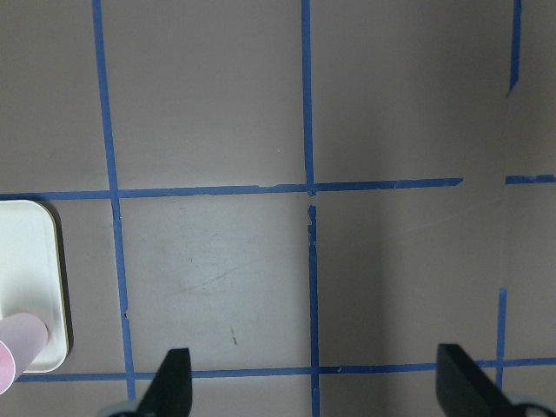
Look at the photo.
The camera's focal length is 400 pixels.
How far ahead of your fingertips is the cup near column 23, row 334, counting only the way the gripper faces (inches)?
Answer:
About 11.4 inches
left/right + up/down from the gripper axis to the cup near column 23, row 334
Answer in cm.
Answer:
Left 31.2 centimetres and down 12.0 centimetres
